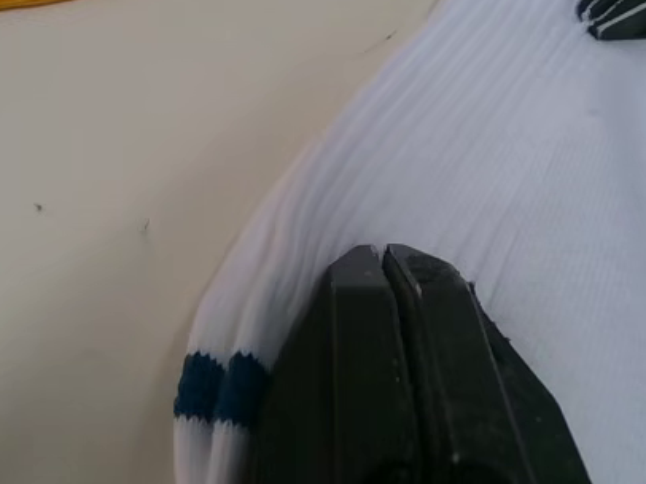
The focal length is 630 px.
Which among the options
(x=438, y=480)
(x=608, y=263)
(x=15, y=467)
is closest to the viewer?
(x=438, y=480)

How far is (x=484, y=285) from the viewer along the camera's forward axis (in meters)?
0.10

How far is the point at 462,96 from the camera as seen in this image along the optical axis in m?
0.12

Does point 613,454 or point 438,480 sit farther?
point 613,454

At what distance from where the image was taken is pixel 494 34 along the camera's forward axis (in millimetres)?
128

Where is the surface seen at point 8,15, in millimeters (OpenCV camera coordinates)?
(-60, -43, 117)

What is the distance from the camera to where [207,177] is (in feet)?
0.35

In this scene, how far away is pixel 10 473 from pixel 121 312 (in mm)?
25

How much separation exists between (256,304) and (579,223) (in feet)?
0.20

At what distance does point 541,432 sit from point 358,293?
0.02 meters

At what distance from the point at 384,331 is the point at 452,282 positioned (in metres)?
0.01

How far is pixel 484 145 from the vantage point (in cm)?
11.4

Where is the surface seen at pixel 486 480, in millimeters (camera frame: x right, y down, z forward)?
(14, 21, 56)

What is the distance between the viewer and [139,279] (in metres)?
0.10

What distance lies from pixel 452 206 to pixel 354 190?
0.058 ft

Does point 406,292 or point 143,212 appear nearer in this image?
point 406,292

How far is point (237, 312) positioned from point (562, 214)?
61 mm

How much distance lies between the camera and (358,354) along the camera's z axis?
0.215 ft

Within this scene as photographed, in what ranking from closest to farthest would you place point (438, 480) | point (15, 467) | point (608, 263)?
point (438, 480) → point (15, 467) → point (608, 263)

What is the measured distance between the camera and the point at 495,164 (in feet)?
0.37

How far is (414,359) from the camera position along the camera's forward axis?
0.07m

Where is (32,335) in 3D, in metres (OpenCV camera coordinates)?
(-0.042, 0.013, 0.091)

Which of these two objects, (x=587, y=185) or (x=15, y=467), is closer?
(x=15, y=467)
